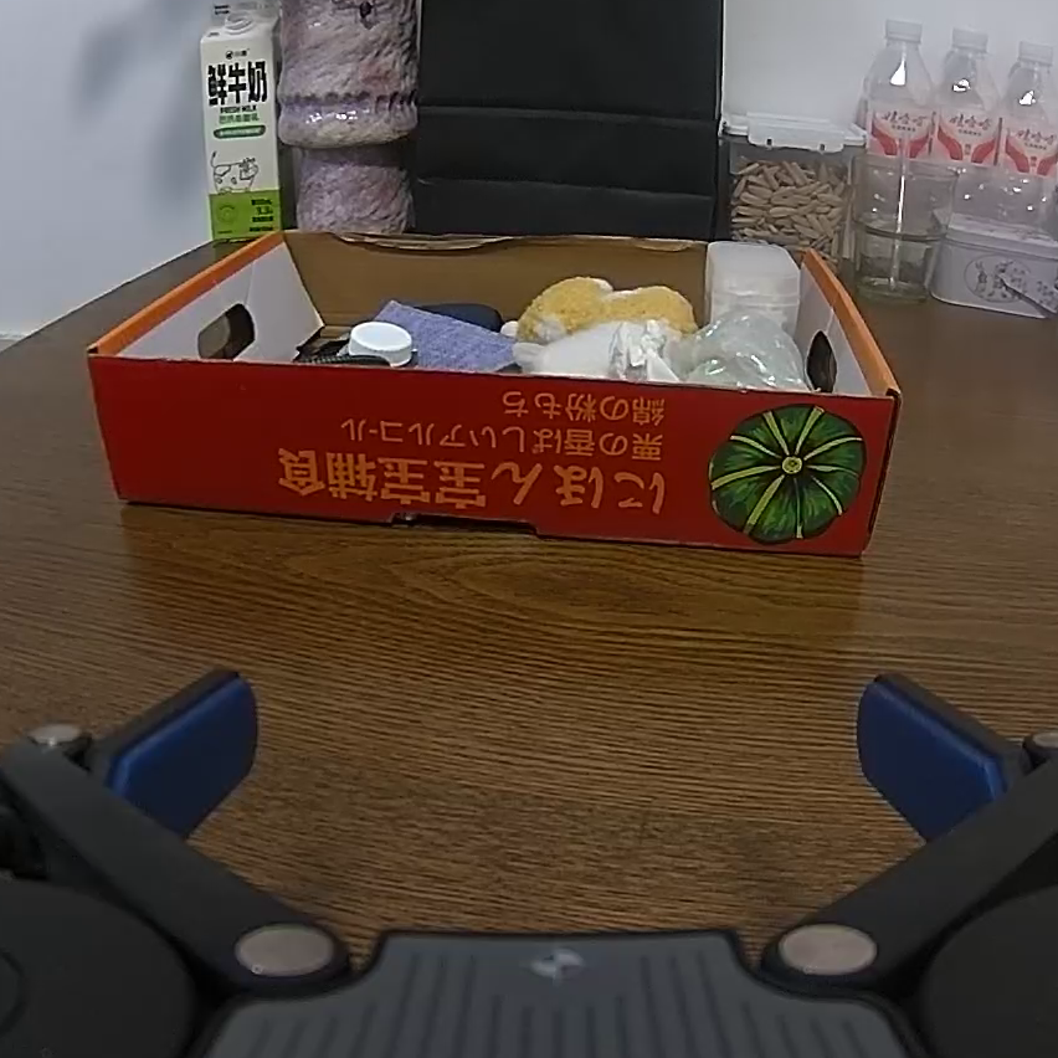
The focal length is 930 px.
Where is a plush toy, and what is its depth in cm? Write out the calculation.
Location: (569, 307)
Edges: (524, 313), (687, 301)
Size in the image = sqrt((687 - 524)**2 + (313 - 301)**2) = 163 px
Physical size ~ 9.1 cm
Depth = focal length * physical size / size in the image = 930 * 9.1 / 163 = 51.9 cm
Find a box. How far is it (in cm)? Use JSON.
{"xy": [569, 457], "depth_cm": 35.5}
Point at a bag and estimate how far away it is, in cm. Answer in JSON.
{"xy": [569, 4], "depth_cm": 69.7}
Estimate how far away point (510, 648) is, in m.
0.316
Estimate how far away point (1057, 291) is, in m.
0.681
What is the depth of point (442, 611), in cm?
33.5
